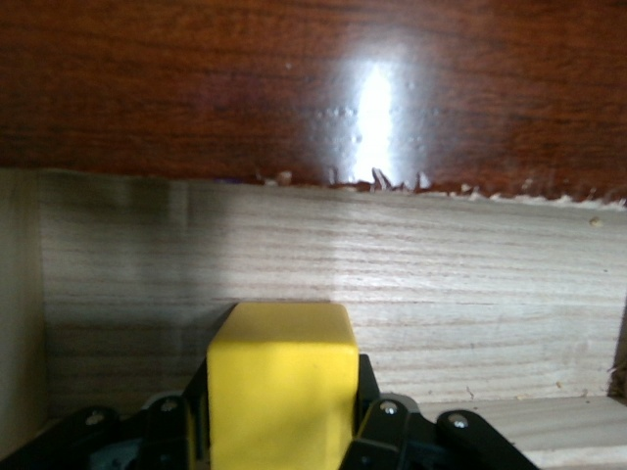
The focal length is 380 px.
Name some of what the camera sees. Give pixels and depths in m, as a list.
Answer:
- block (282, 377): 0.129 m
- pale drawer wall (392, 284): 0.188 m

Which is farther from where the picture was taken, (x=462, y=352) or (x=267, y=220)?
(x=462, y=352)

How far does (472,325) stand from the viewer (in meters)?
0.20

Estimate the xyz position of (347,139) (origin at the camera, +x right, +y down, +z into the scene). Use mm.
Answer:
(7, -22, 88)

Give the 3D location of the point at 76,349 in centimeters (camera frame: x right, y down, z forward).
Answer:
(-10.6, 5.0, 16.6)

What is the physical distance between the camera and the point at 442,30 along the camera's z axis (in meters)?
0.09

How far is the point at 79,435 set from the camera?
0.330 ft

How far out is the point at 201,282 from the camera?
17.2cm

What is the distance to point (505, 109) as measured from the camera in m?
0.09

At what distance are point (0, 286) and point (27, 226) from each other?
0.03 m

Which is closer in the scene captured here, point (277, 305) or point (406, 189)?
point (406, 189)

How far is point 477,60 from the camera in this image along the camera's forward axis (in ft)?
0.30

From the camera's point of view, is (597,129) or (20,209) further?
(20,209)

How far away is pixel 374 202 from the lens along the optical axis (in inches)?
7.12

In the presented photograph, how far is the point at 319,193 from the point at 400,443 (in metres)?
0.11

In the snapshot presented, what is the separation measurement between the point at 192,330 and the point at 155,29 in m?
0.13

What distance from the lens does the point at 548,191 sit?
0.10 meters

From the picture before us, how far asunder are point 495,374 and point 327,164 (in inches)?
6.96
